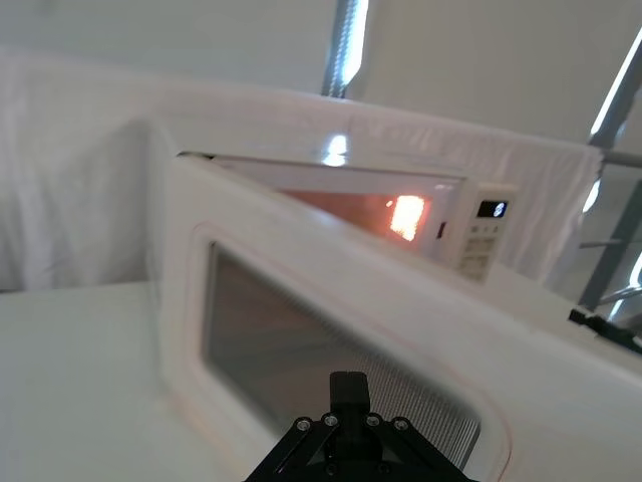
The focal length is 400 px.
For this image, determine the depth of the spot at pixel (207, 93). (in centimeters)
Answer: Depth: 61.1 cm.
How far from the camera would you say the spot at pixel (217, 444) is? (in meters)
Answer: About 0.368 m.
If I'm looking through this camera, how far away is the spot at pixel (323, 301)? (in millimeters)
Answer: The camera is 248 mm from the spot at pixel (323, 301).
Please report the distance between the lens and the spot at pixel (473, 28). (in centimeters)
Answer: About 107.4 cm from the camera.
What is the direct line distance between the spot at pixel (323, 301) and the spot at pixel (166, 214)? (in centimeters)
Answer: 18.5 cm or so.
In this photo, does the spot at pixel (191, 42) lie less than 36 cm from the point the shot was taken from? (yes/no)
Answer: No
